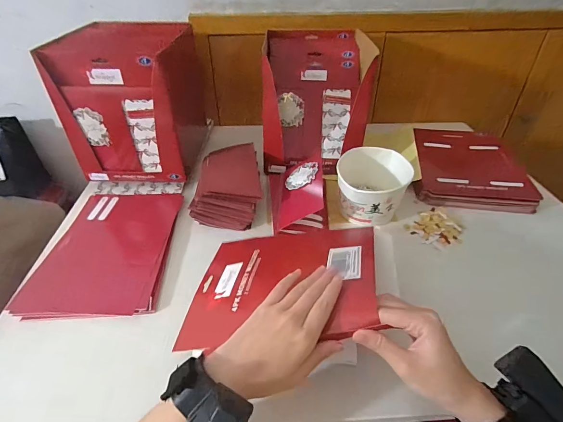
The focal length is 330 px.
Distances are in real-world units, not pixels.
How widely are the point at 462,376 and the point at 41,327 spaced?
1.601ft

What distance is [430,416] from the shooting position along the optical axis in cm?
32.8

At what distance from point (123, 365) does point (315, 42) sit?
0.726 metres

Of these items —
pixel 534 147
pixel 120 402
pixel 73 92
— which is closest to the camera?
pixel 120 402

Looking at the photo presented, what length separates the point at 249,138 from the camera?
2.825 ft

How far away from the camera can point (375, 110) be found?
918mm

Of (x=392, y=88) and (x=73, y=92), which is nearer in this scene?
(x=73, y=92)

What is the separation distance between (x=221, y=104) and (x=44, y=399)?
74.3 centimetres

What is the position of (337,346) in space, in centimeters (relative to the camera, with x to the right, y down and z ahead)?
(5.2, 12.7, 31.3)

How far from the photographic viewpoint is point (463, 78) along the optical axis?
2.898ft

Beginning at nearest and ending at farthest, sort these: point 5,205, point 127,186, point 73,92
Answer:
point 73,92
point 127,186
point 5,205

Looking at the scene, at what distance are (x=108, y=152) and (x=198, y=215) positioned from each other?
26.6 cm

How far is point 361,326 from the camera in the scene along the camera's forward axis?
1.012ft

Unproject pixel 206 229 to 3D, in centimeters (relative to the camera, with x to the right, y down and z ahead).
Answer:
(-13.0, 3.3, 57.8)

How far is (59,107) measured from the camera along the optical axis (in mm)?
573

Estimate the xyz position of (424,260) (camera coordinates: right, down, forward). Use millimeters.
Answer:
(228, 79, 534)

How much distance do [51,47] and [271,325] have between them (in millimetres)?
554

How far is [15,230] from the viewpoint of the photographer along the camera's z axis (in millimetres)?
743

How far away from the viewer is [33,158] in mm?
915

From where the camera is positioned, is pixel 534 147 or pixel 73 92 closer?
pixel 73 92

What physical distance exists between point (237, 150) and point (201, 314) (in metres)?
0.360

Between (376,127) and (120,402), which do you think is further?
(376,127)

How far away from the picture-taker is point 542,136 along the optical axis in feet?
4.251
